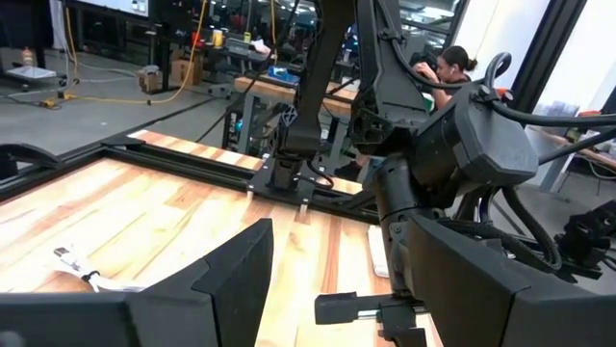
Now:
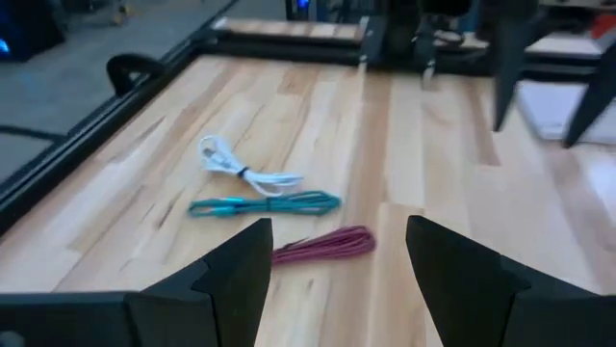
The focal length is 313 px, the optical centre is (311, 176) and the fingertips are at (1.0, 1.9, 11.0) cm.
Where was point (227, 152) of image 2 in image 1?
[82, 255]
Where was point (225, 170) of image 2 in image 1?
[72, 271]
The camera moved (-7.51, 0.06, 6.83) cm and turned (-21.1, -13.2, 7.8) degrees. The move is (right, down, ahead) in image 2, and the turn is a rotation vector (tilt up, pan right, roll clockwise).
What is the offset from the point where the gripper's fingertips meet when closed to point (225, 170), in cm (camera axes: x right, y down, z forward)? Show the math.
Match in image 1: (72, 271)
Lens distortion: too large to triangulate
Depth by eye ≈ 34.4 cm
Right of the camera = (x − centre x) × depth ÷ focal length = (225 − 311) × 34.4 ÷ 313 = -9.5 cm
Down from the camera = (y − centre y) × depth ÷ focal length = (170 − 176) × 34.4 ÷ 313 = -0.7 cm
Offset = (right, down, depth) − fingertips = (-9.5, -0.7, 34.4) − (1.0, 1.9, 11.0) = (-10.5, -2.6, 23.4) cm
Is that point where the fingertips would close? no
